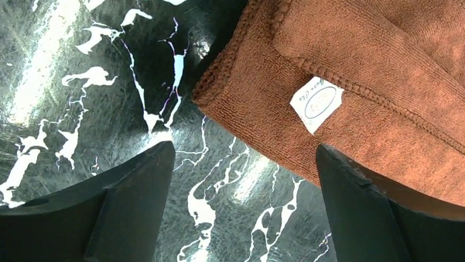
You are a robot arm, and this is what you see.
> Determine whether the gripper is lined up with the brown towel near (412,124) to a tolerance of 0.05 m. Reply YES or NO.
NO
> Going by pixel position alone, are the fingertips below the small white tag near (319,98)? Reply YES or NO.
YES
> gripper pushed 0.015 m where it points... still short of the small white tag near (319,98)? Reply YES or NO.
YES
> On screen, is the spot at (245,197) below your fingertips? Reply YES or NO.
YES
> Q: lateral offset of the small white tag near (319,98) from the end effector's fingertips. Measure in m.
right: 0.041 m
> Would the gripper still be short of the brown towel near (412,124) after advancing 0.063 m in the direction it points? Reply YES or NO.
NO
